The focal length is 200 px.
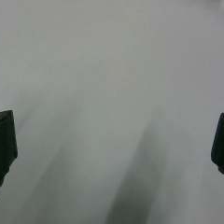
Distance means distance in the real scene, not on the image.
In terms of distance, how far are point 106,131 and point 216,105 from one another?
0.333ft

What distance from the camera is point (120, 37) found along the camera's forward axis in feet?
0.64

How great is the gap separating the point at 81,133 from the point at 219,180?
10.0 cm

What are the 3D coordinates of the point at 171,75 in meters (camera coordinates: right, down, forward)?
(0.052, -0.033, 0.185)

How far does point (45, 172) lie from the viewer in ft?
0.39

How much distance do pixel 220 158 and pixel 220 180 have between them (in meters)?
0.07

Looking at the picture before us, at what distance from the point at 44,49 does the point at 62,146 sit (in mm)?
86

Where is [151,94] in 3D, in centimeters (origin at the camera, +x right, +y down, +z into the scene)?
(3.2, -1.4, 16.8)

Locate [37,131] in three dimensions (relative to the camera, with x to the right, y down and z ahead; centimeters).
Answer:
(-4.9, 1.3, 13.0)

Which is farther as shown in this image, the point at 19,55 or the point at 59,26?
the point at 59,26

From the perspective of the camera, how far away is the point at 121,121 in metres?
0.15

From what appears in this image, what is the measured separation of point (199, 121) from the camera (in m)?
0.17

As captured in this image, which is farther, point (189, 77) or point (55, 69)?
point (189, 77)

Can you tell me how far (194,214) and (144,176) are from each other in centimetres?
3.7

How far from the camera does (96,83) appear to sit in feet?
0.53

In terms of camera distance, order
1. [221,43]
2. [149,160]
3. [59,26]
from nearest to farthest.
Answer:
[149,160], [59,26], [221,43]

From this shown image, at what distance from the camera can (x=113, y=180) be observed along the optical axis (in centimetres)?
12.7

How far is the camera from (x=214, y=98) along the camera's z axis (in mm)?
183

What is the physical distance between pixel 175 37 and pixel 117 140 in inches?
5.30

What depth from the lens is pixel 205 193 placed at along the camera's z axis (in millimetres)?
137

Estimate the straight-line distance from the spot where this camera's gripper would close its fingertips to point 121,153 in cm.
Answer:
3.1

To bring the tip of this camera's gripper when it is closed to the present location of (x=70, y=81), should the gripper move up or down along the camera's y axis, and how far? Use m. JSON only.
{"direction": "up", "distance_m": 0.031}

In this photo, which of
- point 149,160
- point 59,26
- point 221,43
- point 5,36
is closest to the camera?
point 149,160

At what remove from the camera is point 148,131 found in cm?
15.0

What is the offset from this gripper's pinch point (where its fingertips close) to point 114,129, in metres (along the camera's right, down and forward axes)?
(0.001, 0.005, 0.031)

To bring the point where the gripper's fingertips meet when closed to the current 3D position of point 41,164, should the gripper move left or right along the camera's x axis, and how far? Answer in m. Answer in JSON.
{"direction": "left", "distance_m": 0.043}
